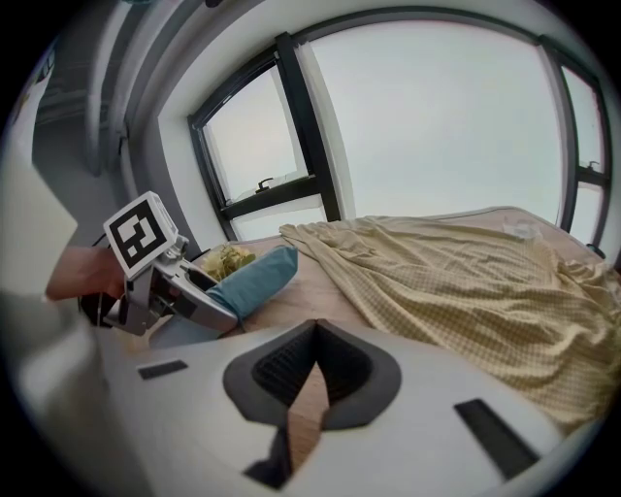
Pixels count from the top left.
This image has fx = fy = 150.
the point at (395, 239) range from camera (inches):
11.1
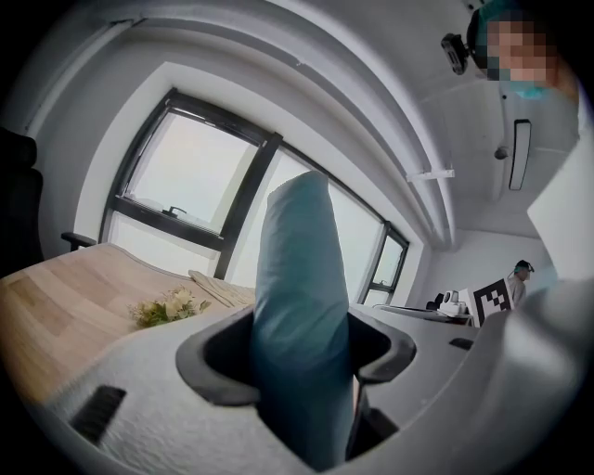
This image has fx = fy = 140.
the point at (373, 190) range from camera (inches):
46.7
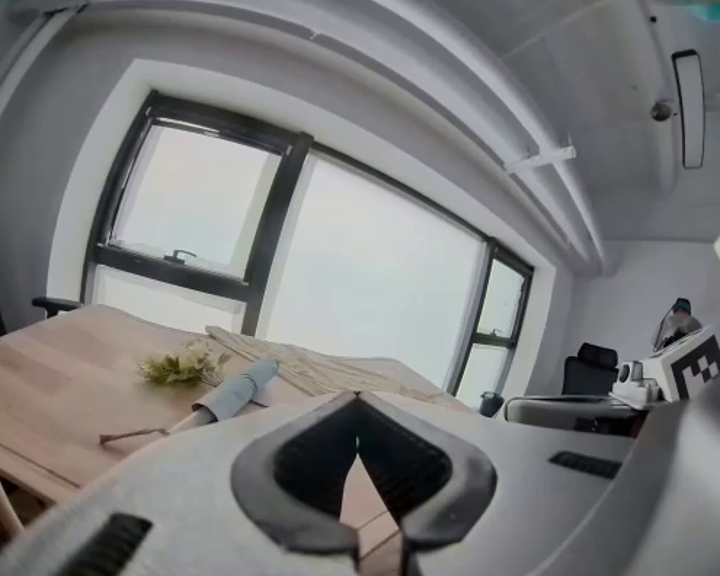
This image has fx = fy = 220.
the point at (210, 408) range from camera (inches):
12.4
